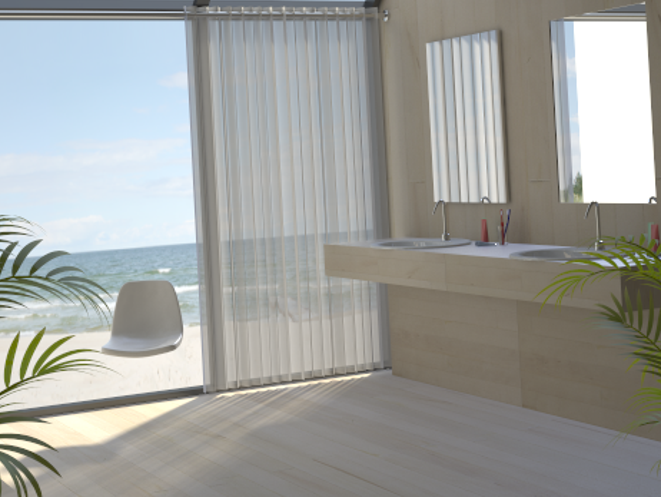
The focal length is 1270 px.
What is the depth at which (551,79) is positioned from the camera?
603 cm

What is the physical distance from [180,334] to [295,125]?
4.62ft

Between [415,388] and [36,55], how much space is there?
36.2 ft

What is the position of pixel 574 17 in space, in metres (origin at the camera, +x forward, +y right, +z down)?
(5.85, 1.13, -1.07)

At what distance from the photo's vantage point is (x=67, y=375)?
16.8 metres

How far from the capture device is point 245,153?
690cm

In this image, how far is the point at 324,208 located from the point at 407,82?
856 millimetres

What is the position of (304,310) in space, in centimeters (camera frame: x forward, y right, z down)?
(711, -15, 34)

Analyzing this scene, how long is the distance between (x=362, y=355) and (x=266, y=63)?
5.72 feet

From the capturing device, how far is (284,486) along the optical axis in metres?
4.95

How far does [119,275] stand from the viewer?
1693cm

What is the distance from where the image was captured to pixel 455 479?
496 centimetres

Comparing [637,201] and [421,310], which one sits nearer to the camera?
[637,201]

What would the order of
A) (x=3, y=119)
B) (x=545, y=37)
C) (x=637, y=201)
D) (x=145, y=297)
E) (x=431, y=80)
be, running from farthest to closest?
(x=3, y=119)
(x=431, y=80)
(x=145, y=297)
(x=545, y=37)
(x=637, y=201)

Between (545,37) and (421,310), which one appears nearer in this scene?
(545,37)

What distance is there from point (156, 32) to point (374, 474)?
1265 centimetres

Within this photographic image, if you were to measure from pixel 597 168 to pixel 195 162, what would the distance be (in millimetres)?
2168

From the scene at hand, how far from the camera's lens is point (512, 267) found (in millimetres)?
5542

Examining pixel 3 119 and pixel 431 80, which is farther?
pixel 3 119

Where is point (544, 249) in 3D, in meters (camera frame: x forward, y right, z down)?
(5.78, 0.96, 0.00)

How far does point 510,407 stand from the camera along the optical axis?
6262 mm

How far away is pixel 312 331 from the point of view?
23.6 feet

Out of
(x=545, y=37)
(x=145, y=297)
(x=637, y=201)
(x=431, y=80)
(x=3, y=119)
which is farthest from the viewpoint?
(x=3, y=119)
